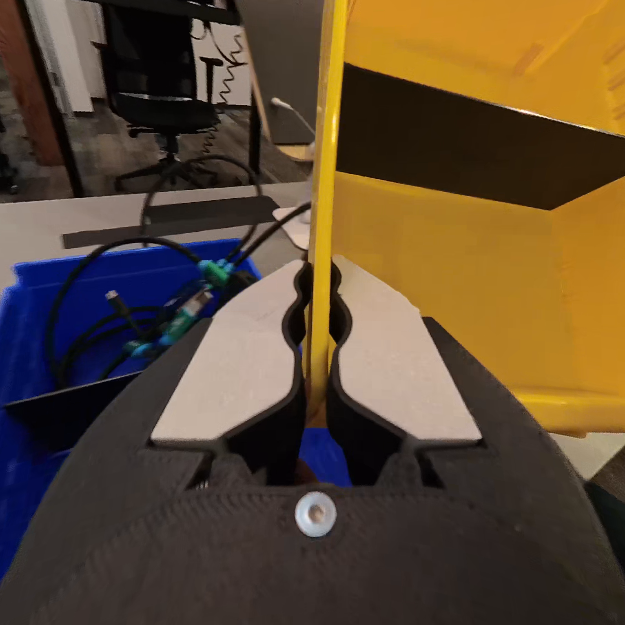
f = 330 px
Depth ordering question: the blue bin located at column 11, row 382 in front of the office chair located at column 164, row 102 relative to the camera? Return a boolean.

True

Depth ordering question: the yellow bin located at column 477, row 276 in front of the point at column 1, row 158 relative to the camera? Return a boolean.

True

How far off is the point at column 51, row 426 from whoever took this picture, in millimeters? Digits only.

264

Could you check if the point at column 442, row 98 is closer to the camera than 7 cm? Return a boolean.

False

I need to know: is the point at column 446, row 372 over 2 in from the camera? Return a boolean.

True

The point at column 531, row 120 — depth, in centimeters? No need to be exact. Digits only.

16

